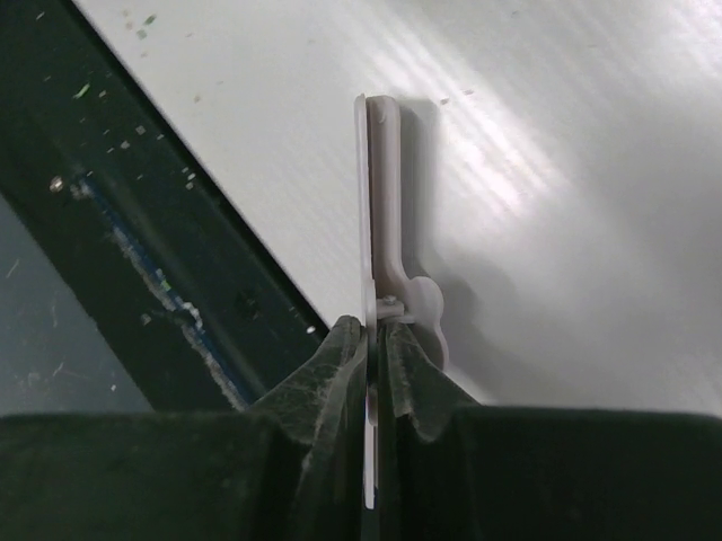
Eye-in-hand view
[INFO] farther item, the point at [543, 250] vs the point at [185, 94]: the point at [185, 94]
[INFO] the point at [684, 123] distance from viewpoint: 0.121 m
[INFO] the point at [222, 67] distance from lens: 0.195 m
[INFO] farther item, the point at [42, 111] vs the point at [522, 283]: the point at [42, 111]
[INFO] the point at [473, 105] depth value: 0.148 m
